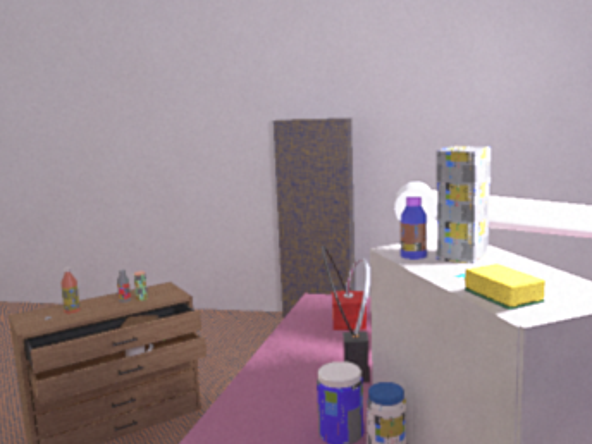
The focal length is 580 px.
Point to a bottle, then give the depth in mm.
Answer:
(413, 229), 1036 mm

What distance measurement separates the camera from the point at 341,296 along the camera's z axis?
1628mm

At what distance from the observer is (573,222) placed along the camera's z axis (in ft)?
4.048

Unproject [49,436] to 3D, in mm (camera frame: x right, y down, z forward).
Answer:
(-1056, 922, 2601)

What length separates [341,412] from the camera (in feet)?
3.453

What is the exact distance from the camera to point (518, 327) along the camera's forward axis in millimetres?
733

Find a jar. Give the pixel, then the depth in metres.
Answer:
(339,403), 1.049 metres

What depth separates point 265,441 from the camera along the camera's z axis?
3.625 feet

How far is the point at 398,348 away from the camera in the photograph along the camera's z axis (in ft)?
3.476

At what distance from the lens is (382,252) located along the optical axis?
1.107 metres

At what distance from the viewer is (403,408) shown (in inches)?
39.65
